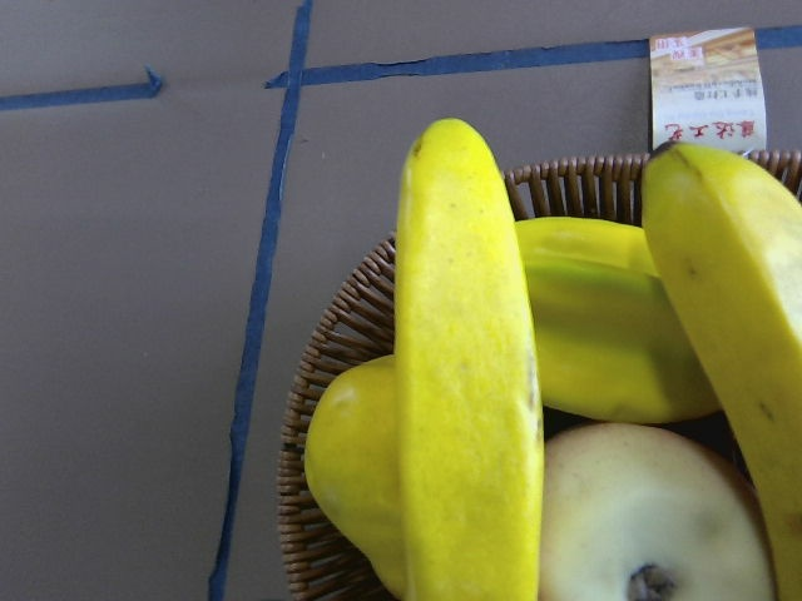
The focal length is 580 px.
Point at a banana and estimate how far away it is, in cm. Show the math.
Position in the image: (466, 368)
Edge pixels: (396, 362), (534, 358)
Apparent span = √((534 - 396)² + (362 - 358)²) = 138 px
True span ≈ 3.5 cm
Distance from the camera = focal length · true span / apparent span = 580 · 3.5 / 138 = 14.7 cm
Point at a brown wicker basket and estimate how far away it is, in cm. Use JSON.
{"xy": [594, 187], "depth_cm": 21.8}
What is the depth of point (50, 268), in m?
0.339
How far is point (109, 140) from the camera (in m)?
0.347
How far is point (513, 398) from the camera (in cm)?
14.1
